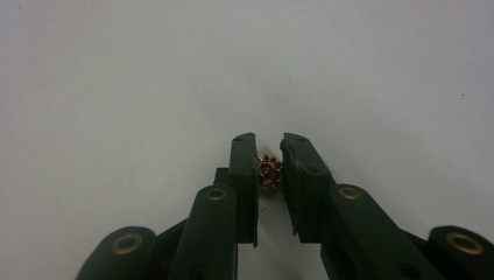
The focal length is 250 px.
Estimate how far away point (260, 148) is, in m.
0.111
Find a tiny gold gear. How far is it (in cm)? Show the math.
Pixel: (268, 173)
Opposite edges: (270, 158), (270, 189)
Apparent size = 189 − 158 = 31 px
Real size ≈ 1.2 cm
Depth = focal length × real size / apparent size = 250 × 1.2 / 31 = 9.7 cm
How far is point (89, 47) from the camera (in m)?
0.146
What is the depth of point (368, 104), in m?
0.127
